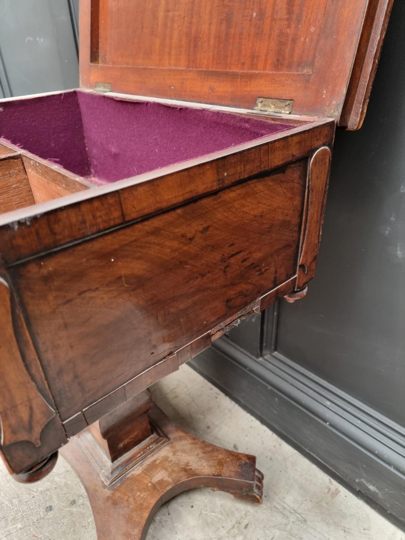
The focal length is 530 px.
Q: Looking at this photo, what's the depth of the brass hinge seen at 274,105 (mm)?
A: Its depth is about 585 mm.
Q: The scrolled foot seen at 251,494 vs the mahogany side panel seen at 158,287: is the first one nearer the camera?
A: Nope
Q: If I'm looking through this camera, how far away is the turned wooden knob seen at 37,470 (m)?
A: It's about 0.477 m away.
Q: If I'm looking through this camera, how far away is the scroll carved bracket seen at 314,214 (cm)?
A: Somewhere near 57.7 cm.
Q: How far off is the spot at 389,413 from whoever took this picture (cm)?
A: It's 80.9 cm away.
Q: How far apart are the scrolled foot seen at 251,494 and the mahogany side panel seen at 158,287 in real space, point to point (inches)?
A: Just about 19.8 in.
